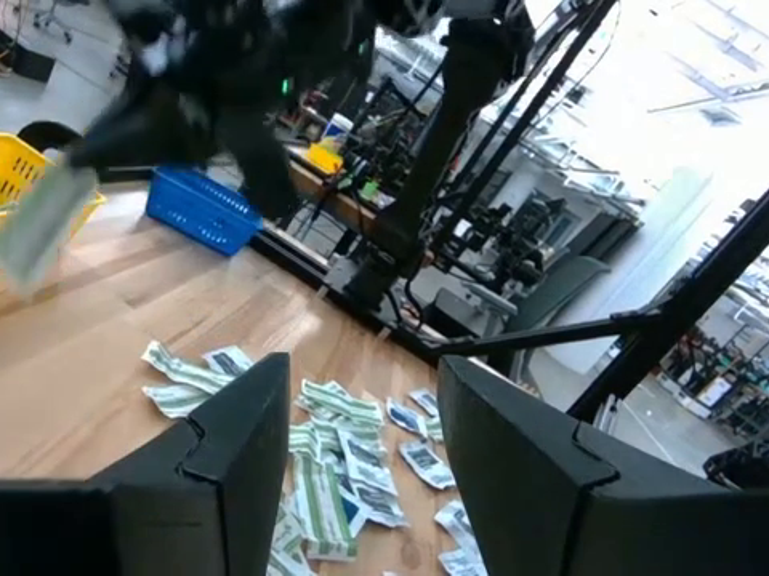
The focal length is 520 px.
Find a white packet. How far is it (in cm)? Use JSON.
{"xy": [422, 458], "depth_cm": 50.3}
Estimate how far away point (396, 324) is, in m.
0.759
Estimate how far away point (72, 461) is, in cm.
28.6
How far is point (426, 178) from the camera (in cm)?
66.9
